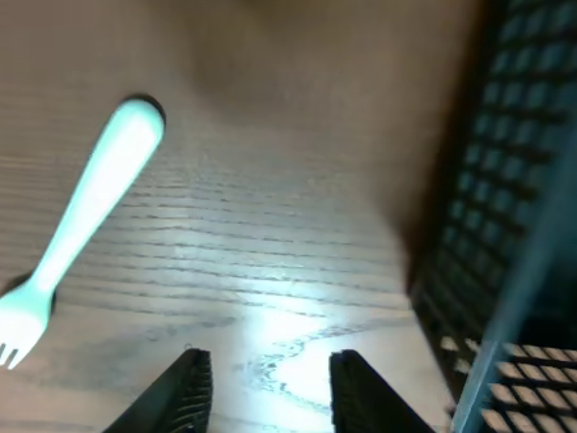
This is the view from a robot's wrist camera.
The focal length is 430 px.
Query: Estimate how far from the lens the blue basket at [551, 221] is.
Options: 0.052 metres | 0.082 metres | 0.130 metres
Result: 0.130 metres
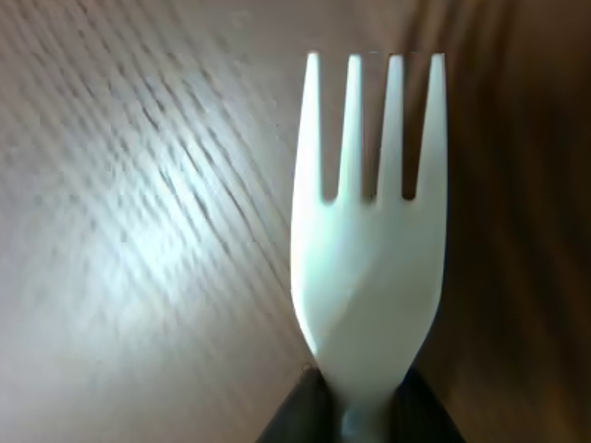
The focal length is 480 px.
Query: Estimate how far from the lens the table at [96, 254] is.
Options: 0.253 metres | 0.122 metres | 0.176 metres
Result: 0.122 metres
